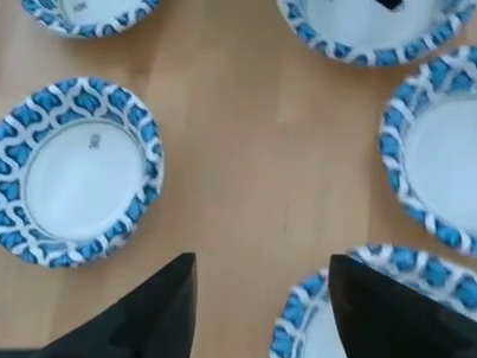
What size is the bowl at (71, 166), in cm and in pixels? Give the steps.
Real span ≈ 17.9 cm
Edges: (11, 252), (128, 91)
Apparent span = √((128 - 11)² + (252 - 91)²) = 199 px
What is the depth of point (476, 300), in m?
0.281
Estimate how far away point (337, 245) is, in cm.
34.0
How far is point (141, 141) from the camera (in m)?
0.357
